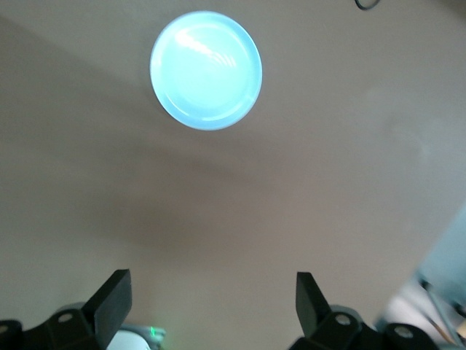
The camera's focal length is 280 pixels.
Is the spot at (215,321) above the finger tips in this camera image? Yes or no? No.
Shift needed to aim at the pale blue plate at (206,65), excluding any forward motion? Translate 3.4 centimeters left and 20.9 centimeters up.
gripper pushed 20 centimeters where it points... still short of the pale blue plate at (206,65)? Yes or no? Yes.
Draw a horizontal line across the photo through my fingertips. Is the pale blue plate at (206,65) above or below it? In the photo, the pale blue plate at (206,65) is above the fingertips.
